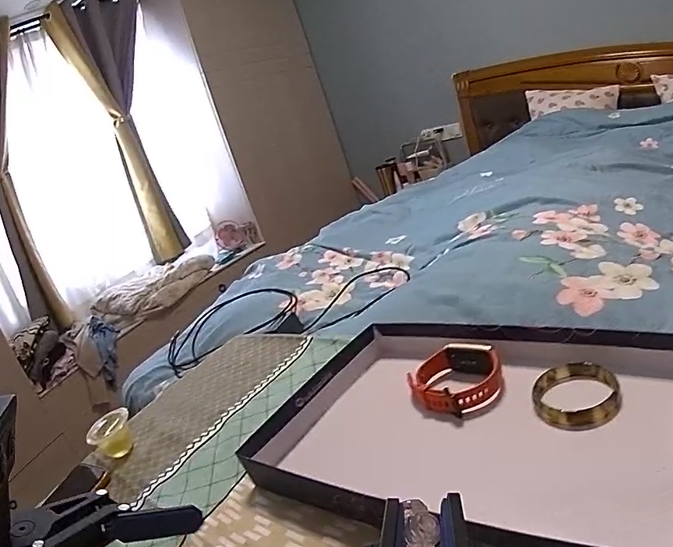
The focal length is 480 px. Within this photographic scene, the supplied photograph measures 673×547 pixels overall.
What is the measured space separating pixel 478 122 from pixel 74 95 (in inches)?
86.18

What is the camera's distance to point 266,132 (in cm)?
271.8

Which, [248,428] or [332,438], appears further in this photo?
[248,428]

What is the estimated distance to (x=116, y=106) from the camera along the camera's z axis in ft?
7.83

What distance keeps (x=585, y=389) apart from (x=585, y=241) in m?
0.45

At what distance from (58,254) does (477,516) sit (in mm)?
2556

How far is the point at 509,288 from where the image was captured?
23.34 inches

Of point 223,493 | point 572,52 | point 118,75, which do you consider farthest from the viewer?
point 118,75

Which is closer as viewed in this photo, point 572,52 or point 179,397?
point 179,397

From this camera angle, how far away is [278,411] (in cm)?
35.4

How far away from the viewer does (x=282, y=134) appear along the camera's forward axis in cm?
279.5

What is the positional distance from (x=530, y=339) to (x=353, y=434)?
0.506ft

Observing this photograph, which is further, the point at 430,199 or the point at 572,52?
the point at 572,52

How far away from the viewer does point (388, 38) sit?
8.424 feet

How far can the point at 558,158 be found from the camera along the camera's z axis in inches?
53.59

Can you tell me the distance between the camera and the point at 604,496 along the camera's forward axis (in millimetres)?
203

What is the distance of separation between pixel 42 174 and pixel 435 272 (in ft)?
7.66

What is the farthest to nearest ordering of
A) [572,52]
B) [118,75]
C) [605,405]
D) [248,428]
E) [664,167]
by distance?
[118,75] → [572,52] → [664,167] → [248,428] → [605,405]

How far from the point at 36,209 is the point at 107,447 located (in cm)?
224.3

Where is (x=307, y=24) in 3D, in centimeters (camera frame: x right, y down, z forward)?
(-25.4, -166.9, 287.5)

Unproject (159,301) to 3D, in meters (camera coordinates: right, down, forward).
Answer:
(-0.862, 0.095, 2.224)

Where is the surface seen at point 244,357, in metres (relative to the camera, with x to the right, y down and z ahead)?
(-0.112, 0.096, 0.563)

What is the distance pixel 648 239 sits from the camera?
26.78 inches
